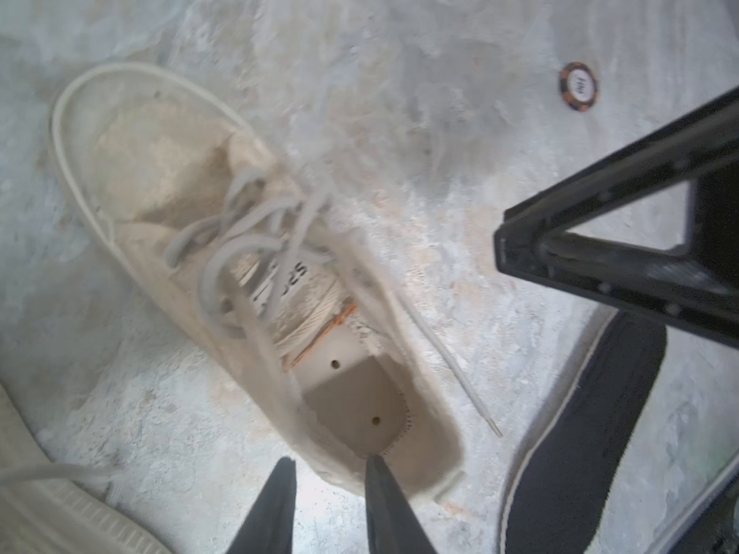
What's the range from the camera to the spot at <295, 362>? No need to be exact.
157 mm
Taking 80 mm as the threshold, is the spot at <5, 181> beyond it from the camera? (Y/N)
Y
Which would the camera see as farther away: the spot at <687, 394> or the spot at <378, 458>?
the spot at <687, 394>
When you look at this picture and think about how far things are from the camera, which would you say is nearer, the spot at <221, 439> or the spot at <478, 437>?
the spot at <221, 439>
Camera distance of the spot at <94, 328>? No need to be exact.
144 mm
